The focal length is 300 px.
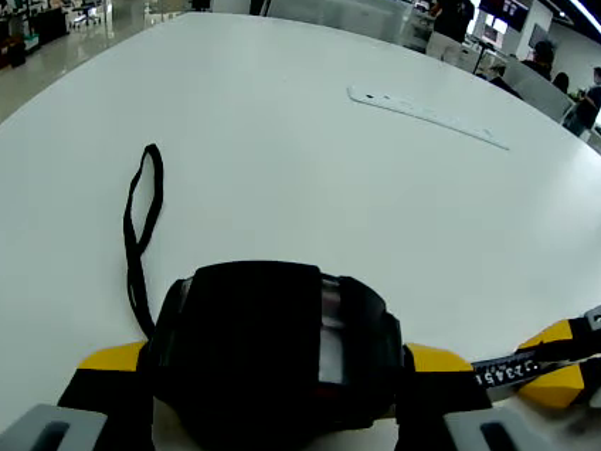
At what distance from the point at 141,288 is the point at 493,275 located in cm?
24.9

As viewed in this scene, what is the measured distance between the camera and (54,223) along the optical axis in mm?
157

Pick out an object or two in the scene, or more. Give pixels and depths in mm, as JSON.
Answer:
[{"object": "black round tape-measure case", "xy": [271, 349], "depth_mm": 63}]

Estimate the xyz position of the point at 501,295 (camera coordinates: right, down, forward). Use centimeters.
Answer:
(15.7, 5.6, 19.1)

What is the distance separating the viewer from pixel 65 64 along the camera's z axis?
2017 millimetres

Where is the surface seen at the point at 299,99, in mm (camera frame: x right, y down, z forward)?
(0, -150, 337)

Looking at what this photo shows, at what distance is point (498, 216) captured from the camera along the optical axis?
26.1 centimetres

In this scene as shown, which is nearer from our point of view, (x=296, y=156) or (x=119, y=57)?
(x=296, y=156)

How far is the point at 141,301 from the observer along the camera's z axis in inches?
5.24

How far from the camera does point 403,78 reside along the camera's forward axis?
511 millimetres

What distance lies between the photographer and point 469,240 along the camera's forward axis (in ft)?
0.74

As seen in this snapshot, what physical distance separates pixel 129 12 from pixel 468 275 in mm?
5530

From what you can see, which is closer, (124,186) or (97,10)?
(124,186)

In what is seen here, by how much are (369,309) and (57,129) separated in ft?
1.09

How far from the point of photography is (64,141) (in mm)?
215

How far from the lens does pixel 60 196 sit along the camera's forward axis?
0.568 ft

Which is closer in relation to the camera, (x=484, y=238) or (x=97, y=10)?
(x=484, y=238)

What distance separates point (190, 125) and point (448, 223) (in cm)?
25.2
